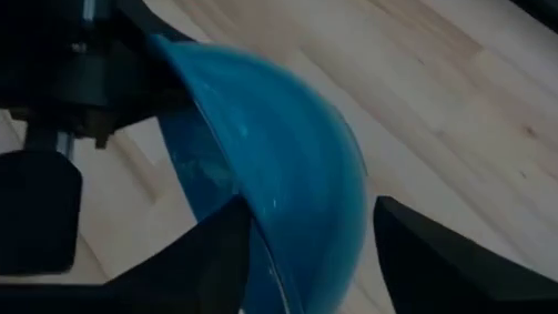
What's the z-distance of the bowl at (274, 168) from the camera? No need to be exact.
105 mm.
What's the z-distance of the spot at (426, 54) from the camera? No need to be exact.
269 mm.
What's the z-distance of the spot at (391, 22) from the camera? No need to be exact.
279 mm.
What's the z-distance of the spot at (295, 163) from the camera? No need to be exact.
108 mm.
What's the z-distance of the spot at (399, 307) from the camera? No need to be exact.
88 mm.
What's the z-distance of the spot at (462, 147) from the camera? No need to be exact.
255 mm.
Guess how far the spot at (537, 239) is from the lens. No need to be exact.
236 mm.
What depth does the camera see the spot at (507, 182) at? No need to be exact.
244 mm.
